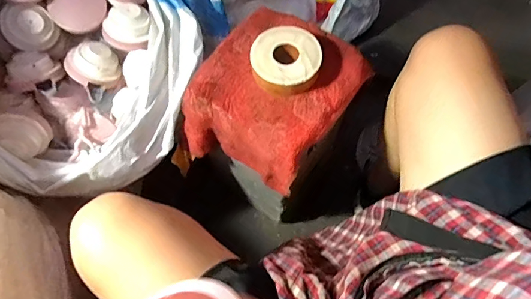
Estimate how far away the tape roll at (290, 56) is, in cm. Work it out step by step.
Opposite edges: (249, 59), (323, 59)
True size ≈ 10.5 cm
Size in the image = 323 - 249 = 74 px
Focal length ≈ 380 px
Depth = focal length × true size / size in the image = 380 × 10.5 / 74 = 53.9 cm
